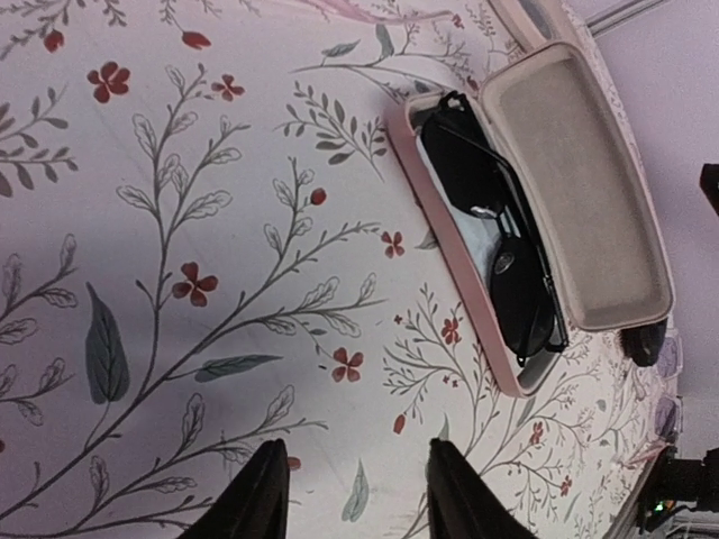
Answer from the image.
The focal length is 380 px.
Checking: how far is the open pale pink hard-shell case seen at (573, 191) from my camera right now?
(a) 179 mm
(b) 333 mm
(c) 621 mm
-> a
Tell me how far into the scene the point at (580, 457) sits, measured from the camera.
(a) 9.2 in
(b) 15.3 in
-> a
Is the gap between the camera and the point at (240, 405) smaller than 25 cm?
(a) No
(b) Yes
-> b
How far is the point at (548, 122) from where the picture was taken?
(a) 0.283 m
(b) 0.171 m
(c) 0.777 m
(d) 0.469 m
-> b
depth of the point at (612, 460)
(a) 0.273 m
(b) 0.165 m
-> a
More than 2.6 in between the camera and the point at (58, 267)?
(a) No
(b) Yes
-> b
